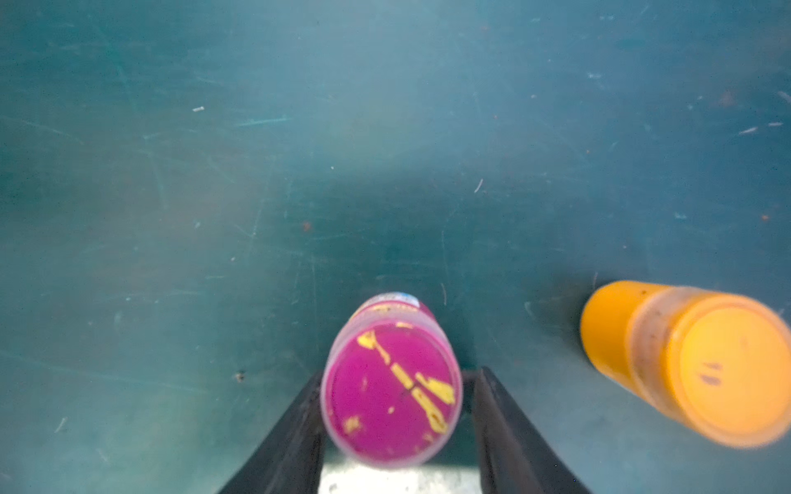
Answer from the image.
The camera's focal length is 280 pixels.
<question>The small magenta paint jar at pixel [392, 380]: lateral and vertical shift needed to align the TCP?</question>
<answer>left: 0.001 meters and up: 0.037 meters</answer>
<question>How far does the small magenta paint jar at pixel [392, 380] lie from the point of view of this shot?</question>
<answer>about 0.057 meters</answer>
